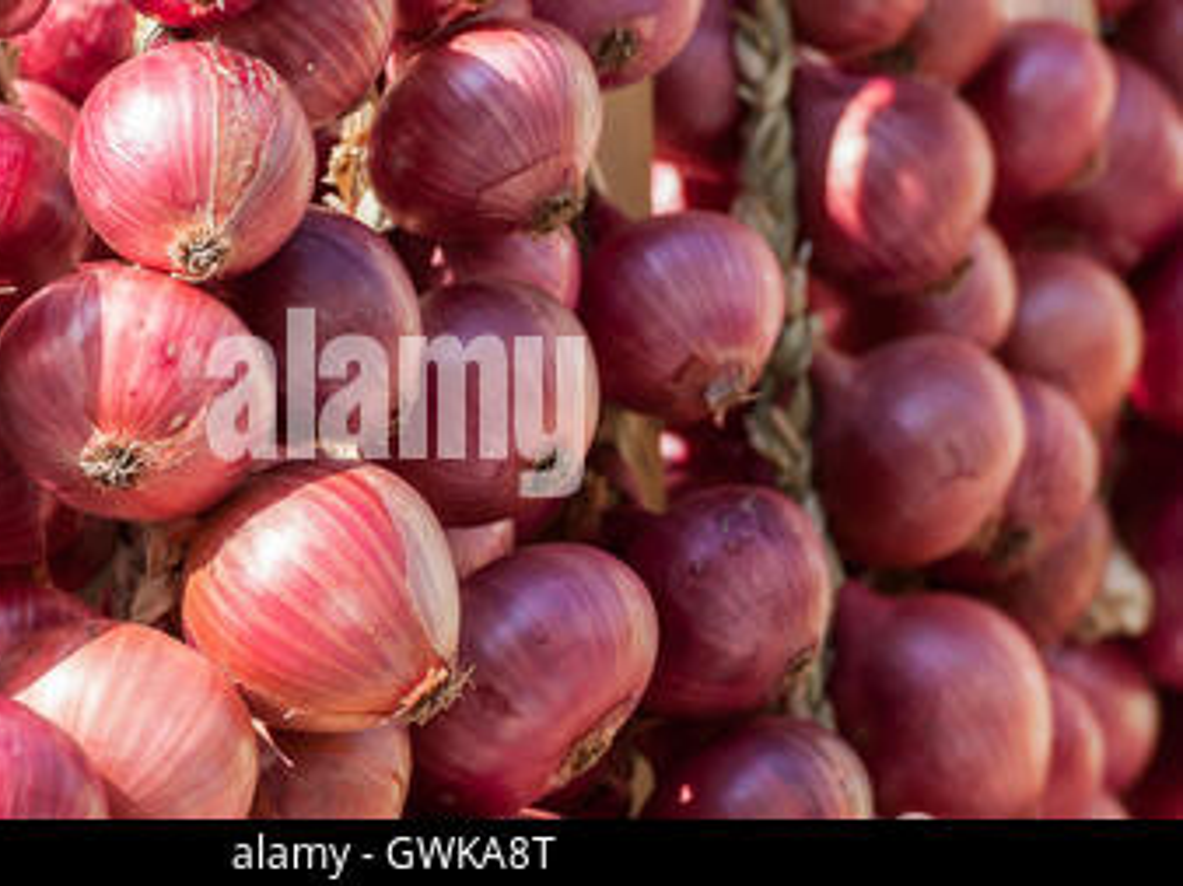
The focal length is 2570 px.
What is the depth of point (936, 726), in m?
0.832
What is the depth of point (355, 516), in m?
0.594
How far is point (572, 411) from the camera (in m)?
0.677
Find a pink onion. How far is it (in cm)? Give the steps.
Location: (537, 677)
Edges: (456, 810), (614, 558)
Apparent size = sqrt((614 - 456)^2 + (810 - 558)^2) = 297 px
True size ≈ 7.7 cm
Distance from the camera = focal length * true size / apparent size = 2570 * 7.7 / 297 = 66.6 cm
